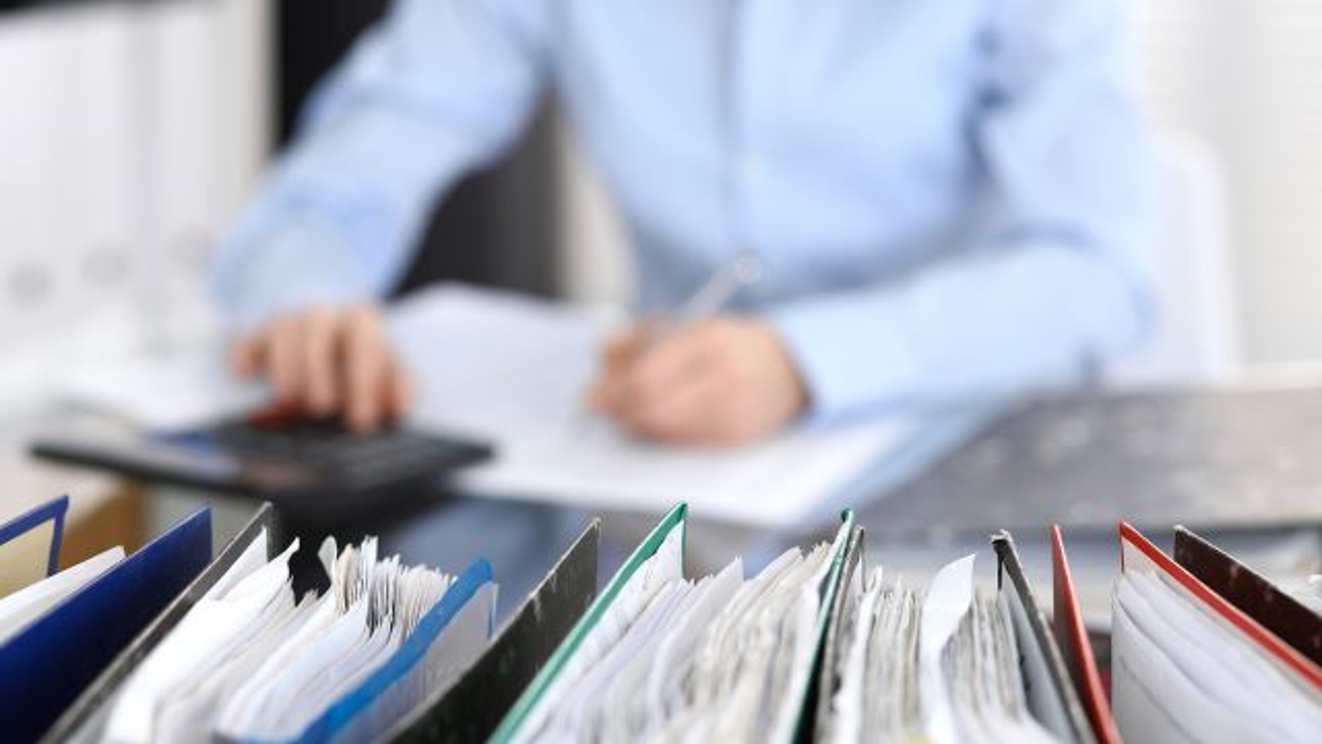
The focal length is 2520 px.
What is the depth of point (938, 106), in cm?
141.6
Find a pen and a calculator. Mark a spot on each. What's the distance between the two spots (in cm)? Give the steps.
Pen: pixel (699, 308), depth ≈ 137.8 cm
Calculator: pixel (271, 459), depth ≈ 116.4 cm
Offset in the image plane ≈ 21.4 cm
Depth offset = 137.8 - 116.4 = 21.4 cm
Distance = √(offset in the image plane² + depth offset²) = √(21.4² + 21.4²) = 30.3 cm
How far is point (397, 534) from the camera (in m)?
1.135
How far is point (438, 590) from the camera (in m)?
0.760
